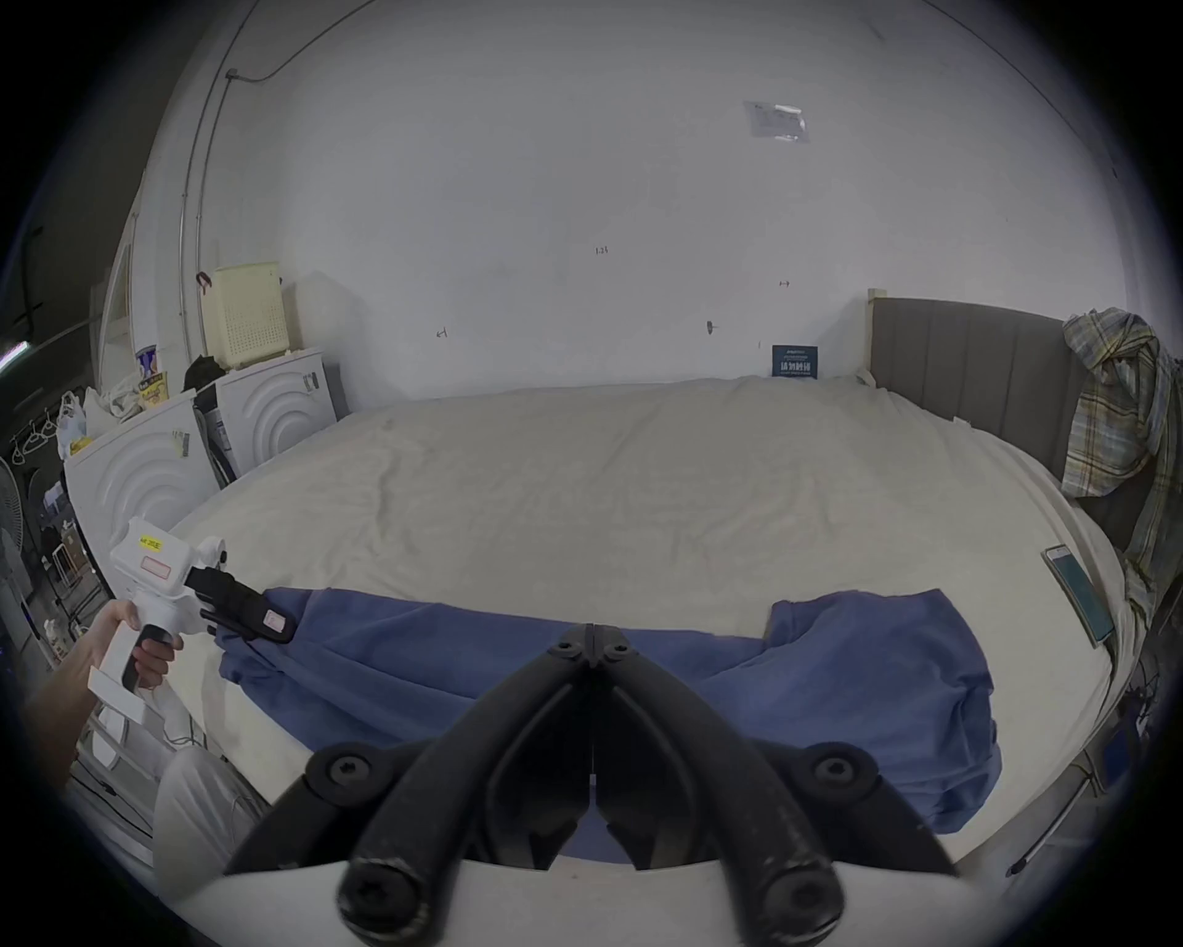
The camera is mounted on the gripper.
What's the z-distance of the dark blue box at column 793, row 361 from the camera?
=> 41.2 in
